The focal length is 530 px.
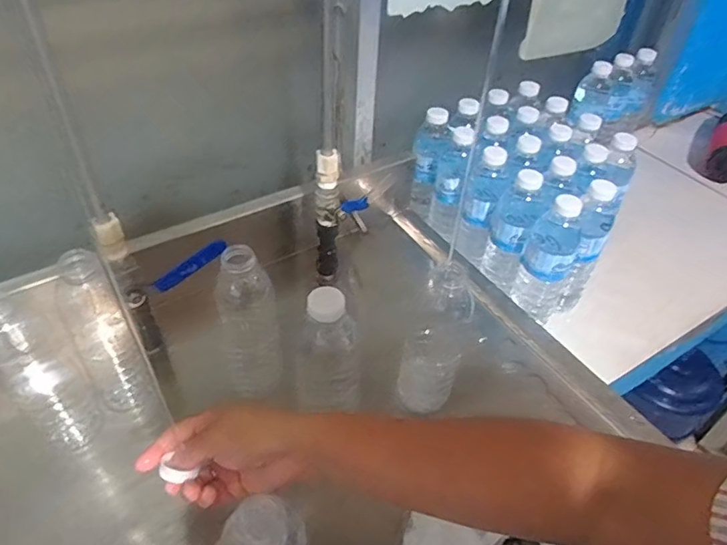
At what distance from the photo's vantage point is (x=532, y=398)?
0.64 meters

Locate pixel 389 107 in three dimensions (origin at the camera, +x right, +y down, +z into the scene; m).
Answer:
(0.042, -0.268, 0.863)

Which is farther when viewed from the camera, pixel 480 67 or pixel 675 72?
pixel 675 72

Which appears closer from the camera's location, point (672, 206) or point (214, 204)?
point (214, 204)

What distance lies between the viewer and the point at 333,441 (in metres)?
0.40

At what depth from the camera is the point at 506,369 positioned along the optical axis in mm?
663

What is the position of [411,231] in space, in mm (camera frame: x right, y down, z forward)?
(74, -63, 820)

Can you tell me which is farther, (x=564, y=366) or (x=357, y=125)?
(x=357, y=125)

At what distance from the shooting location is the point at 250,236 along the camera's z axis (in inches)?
29.65

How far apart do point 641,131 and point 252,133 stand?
85.2 centimetres

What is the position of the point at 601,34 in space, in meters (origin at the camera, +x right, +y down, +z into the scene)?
(0.408, -0.409, 0.916)

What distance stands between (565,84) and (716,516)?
0.84 meters

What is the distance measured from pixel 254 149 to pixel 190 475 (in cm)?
44.8

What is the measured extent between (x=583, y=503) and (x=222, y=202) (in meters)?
0.58

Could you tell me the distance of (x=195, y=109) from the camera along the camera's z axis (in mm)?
693

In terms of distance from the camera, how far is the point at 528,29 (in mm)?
848

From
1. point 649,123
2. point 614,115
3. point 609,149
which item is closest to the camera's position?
point 609,149

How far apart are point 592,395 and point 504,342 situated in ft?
0.39

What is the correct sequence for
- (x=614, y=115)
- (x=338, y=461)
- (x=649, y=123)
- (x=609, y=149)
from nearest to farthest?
1. (x=338, y=461)
2. (x=609, y=149)
3. (x=614, y=115)
4. (x=649, y=123)

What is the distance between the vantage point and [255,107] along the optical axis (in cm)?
72.3

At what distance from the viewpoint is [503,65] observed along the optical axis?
0.85 m

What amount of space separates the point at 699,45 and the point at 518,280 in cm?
69.6

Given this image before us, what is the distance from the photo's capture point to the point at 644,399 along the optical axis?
48.76 inches
